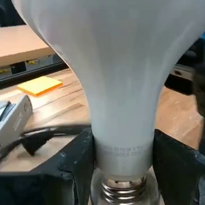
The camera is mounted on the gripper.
[request] Depth to the frosted-white lightbulb at pixel (122, 74), please.
a) 69 mm
b) 33 mm
c) 146 mm
d) 16 mm
[reply] a)
[request] how far away is the spot at pixel (140, 90) from the camera in this shot
a) 74 mm
b) 118 mm
[reply] a)
[request] Distance of the spot at pixel (23, 135) from the lens?
a) 181 mm
b) 268 mm
c) 581 mm
d) 394 mm
[reply] b)
[request] Give me the range from the camera to the spot at pixel (107, 148).
a) 139 mm
b) 224 mm
c) 86 mm
[reply] c)
[request] Measure the spot at pixel (140, 90) to the frosted-white lightbulb at pixel (122, 74), straight line.
[reply] 10 mm
[request] Give me the range from the camera to the spot at pixel (162, 167).
a) 83 mm
b) 42 mm
c) 11 mm
d) 21 mm
[reply] a)
[request] Measure the spot at pixel (162, 167) to the spot at pixel (23, 135), straight line.
a) 234 mm
b) 438 mm
[reply] a)
[request] Give me the depth of the spot at pixel (125, 127).
a) 46 mm
b) 237 mm
c) 138 mm
d) 80 mm
[reply] d)
